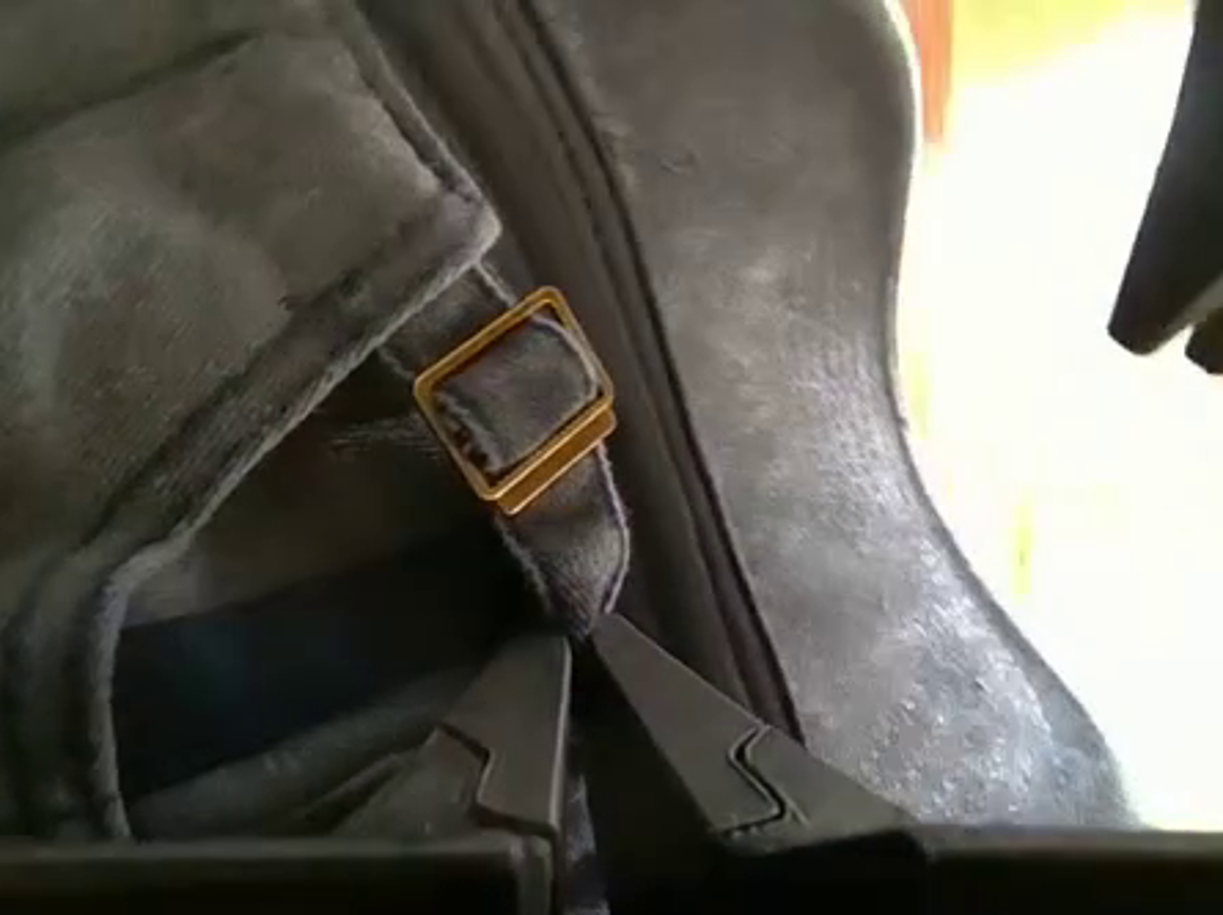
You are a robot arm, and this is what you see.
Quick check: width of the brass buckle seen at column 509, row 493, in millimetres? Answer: 21 mm
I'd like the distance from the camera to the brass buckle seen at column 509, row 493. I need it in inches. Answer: 4 in
